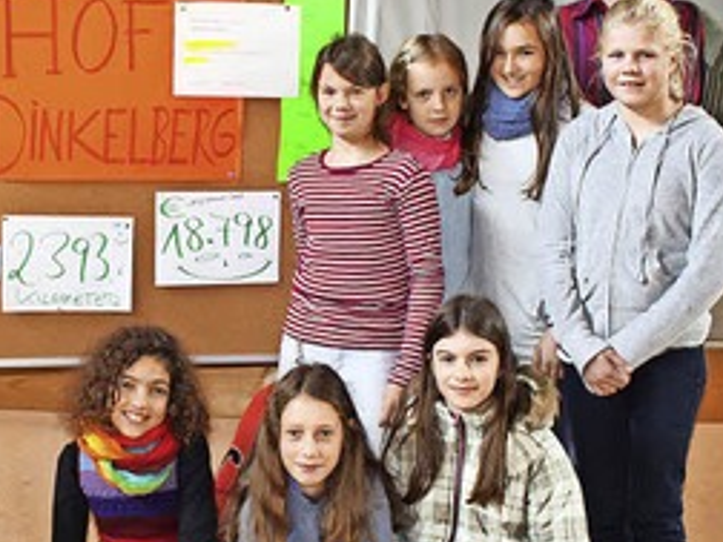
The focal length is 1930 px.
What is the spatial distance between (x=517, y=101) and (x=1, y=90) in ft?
2.80

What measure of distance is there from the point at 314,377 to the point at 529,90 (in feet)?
2.05

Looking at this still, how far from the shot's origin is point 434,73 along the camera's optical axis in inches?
124

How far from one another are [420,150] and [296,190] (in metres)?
0.21

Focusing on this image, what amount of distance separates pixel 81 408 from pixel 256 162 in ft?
1.86

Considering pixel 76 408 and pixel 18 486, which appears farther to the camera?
pixel 18 486

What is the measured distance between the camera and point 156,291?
11.0 ft

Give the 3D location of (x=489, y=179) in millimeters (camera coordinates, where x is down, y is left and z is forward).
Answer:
(-151, -209, 3225)

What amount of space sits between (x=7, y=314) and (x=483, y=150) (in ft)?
2.79

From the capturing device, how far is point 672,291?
3027mm

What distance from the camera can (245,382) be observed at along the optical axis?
3707 millimetres

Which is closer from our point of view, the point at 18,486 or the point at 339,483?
the point at 339,483

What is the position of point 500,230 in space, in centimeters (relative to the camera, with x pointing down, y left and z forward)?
(-7, -23, 323)

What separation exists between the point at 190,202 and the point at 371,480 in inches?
25.6

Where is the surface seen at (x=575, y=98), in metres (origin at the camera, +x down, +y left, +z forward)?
(-0.28, -0.35, 3.20)

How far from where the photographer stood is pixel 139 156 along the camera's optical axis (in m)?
3.28

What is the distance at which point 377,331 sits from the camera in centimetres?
312

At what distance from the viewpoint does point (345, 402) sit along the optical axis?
292 centimetres

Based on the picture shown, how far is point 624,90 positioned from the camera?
9.94 ft

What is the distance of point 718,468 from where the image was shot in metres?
3.89
